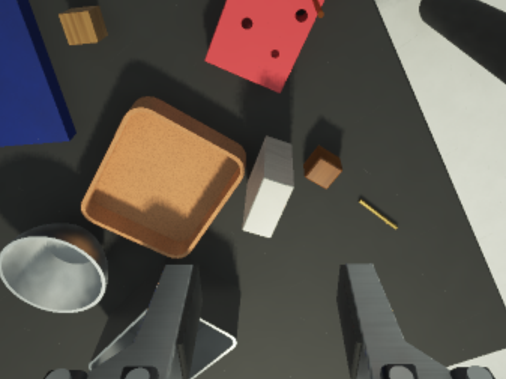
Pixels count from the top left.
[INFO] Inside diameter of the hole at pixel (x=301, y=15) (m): 0.010
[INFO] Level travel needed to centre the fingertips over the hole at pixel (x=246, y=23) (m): 0.024
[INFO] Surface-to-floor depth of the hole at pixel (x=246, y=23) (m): 0.017
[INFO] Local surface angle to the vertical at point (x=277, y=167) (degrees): 0
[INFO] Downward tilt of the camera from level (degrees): 57
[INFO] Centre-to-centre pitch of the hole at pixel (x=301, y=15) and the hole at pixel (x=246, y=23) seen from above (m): 0.045
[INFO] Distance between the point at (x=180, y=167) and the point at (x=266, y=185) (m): 0.123
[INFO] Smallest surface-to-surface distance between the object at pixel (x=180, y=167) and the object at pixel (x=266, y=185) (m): 0.010
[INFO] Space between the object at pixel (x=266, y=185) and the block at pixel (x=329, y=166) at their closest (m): 0.020
